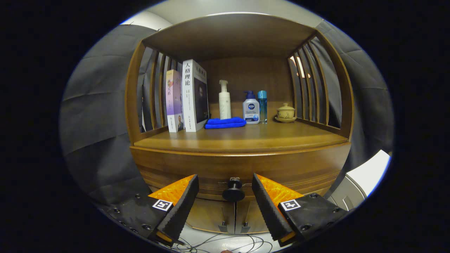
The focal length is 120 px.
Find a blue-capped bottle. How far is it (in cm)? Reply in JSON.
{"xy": [251, 108], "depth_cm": 39.5}
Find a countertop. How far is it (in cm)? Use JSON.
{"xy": [242, 138], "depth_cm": 24.7}
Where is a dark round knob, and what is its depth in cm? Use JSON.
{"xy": [233, 192], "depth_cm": 14.2}
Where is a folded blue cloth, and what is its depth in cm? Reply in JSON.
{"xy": [225, 122], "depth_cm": 37.2}
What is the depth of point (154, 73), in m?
0.28
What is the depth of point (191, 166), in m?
0.20
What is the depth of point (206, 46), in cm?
33.4
